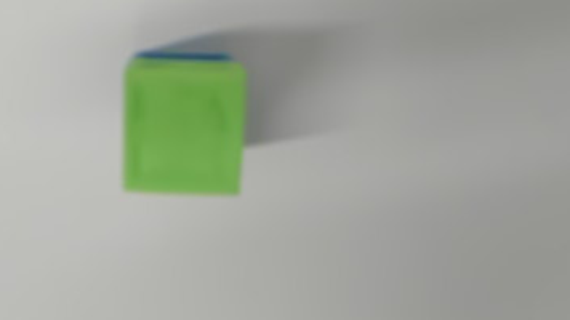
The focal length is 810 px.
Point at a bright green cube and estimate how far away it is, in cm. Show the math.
Position in the image: (186, 103)
Opposite edges: (125, 125), (244, 125)
Span in pixels = 244 − 125 = 119 px
Real span ≈ 5.2 cm
Distance = focal length × real span / span in pixels = 810 × 5.2 / 119 = 35.4 cm
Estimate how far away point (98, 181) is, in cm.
47.2
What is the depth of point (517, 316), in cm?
49.1
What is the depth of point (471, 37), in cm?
44.3
